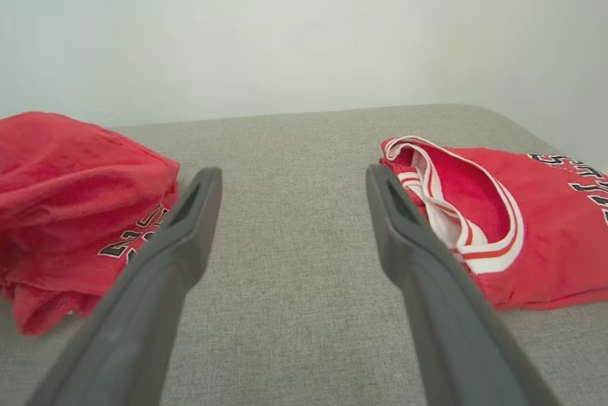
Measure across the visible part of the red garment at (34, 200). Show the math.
Physical size ≈ 12.2 cm
Edges: (3, 295), (63, 116)
Apparent size = √((63 - 3)² + (295 - 116)²) = 189 px
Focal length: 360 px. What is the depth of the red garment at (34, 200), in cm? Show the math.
Depth = focal length · physical size / apparent size = 360 · 12.2 / 189 = 23.2 cm
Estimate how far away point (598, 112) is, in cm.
72.3
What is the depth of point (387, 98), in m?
0.669
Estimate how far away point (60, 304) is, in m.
0.214
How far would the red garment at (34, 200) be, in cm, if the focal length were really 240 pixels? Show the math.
Depth = focal length · physical size / apparent size = 240 · 12.2 / 189 = 15.5 cm
